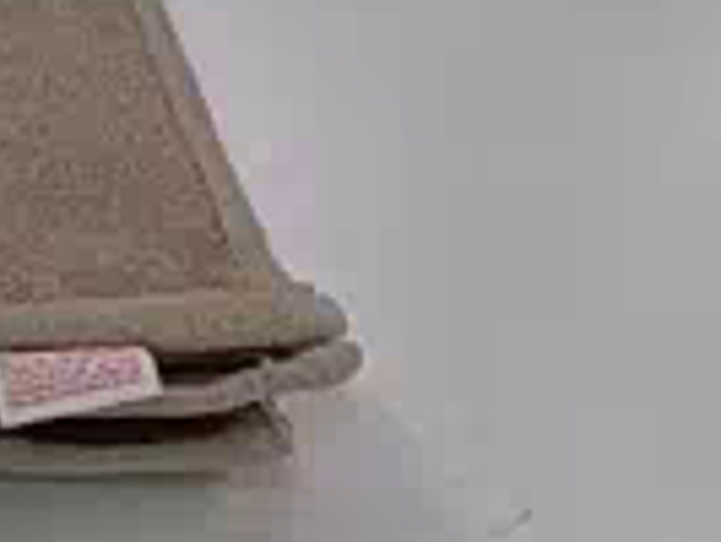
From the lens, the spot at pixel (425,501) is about 9.3 inches away.
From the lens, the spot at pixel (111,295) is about 9.4 inches away.
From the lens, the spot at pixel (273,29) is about 13.3 inches away.
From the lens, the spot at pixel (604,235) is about 12.5 inches away.
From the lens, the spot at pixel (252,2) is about 13.5 inches away.
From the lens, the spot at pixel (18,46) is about 11.3 inches away.
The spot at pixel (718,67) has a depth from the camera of 15.8 inches.
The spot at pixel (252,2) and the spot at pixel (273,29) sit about 0.5 inches from each other.
